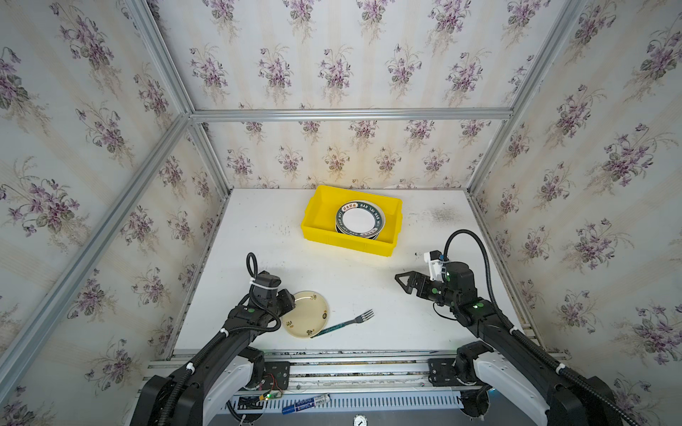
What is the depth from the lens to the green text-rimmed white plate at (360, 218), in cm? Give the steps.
Physical span ≈ 19.6 cm
Edges: (336, 213), (385, 223)
Apparent span = √((385 - 336)² + (223 - 213)²) = 50 px
Focal length ≈ 260 px
Distance = focal length × physical span / apparent span = 260 × 19.6 / 50 = 101.9 cm
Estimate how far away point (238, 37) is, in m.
0.84
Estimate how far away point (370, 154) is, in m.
1.16
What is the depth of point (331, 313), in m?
0.86
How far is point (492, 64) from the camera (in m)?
0.88
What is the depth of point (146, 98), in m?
0.77
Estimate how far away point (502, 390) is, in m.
0.57
